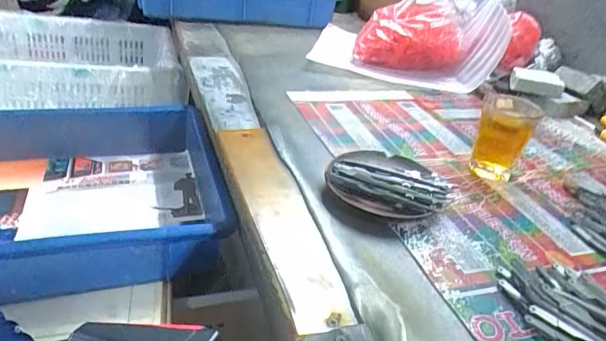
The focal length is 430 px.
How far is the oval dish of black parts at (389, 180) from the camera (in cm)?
42.5
